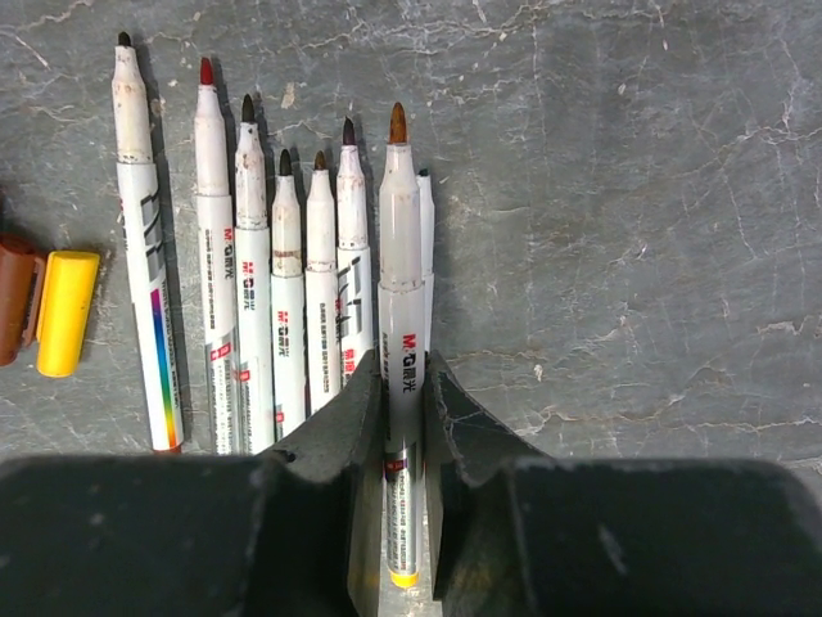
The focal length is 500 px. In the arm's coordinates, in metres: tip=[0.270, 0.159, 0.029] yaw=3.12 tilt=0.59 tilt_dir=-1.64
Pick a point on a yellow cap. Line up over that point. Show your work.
Yellow cap: pixel (69, 269)
Spot straight below the gripper: (404, 366)
Offset right in the picture: about -0.097 m
Offset up in the picture: about 0.029 m
Picture right, in the arm's axes = (cos(yaw), sin(yaw)) = (cos(3.12), sin(3.12)) = (-1.000, 0.022)
Picture up, in the arm's axes = (-sin(yaw), cos(yaw)) = (-0.022, -1.000)
Move = offset right * picture right + offset up * picture up = -0.097 * (-1.000, 0.022) + 0.029 * (-0.022, -1.000) = (0.096, -0.031) m
Goal = tip + move = (0.270, 0.159) + (0.096, -0.031) = (0.366, 0.128) m
Length of the move = sqrt(0.096^2 + (-0.031)^2) = 0.101 m
Lined up already (within 0.02 m)? 0.101 >= 0.02, so no
